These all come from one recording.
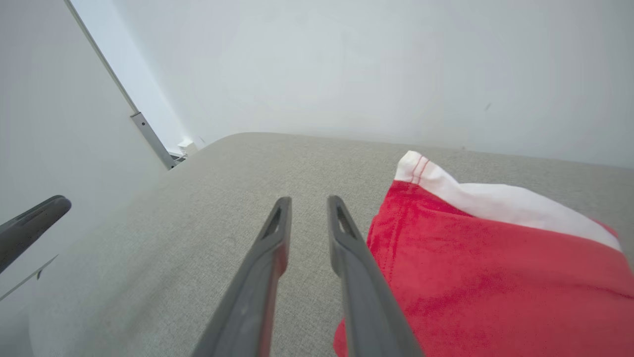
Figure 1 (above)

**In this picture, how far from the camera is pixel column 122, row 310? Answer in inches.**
10.3 in.

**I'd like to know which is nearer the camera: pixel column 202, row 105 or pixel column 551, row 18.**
Pixel column 551, row 18.

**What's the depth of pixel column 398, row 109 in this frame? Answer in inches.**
20.5 in.

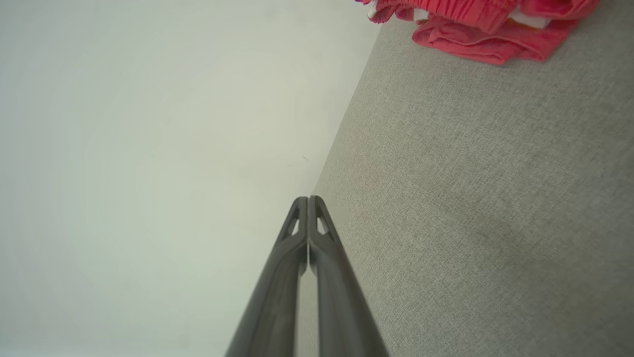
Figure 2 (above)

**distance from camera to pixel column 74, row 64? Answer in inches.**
15.5 in.

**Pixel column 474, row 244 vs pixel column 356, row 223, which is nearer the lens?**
Pixel column 474, row 244.

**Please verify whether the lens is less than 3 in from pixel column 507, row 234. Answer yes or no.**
No.

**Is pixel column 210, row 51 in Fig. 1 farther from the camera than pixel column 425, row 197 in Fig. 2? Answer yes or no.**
Yes.

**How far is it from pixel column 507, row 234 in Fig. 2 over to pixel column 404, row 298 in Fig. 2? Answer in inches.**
3.8 in.

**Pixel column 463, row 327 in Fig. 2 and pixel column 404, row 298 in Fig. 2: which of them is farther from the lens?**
Pixel column 404, row 298 in Fig. 2.

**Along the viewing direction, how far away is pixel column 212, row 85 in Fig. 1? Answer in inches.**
31.4 in.

